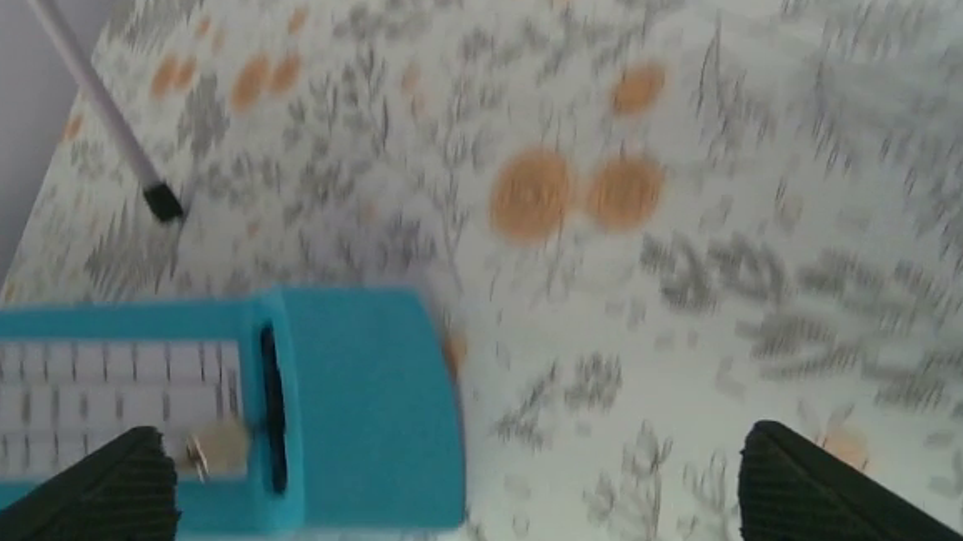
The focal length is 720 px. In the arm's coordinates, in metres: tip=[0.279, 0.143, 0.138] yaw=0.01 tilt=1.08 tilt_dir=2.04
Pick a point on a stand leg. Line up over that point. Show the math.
Stand leg: at (162, 200)
Where the gripper would land: (789, 520)
Offset right in the image ≈ -0.340 m
Offset up in the image ≈ 0.199 m
Image right, in the arm's axes = (cos(yaw), sin(yaw)) = (cos(0.01), sin(0.01)) = (1.000, 0.010)
Image up, in the arm's axes = (-sin(yaw), cos(yaw)) = (-0.010, 1.000)
Move = offset right × image right + offset up × image up = -0.340 × (1.000, 0.010) + 0.199 × (-0.010, 1.000) = (-0.342, 0.196) m
New position = tip + move = (0.279, 0.143) + (-0.342, 0.196) = (-0.063, 0.339) m
Distance to move = √((-0.342)² + 0.196²) = 0.394 m
Already lined up (within 0.02 m)? 0.394 ≥ 0.02, so no
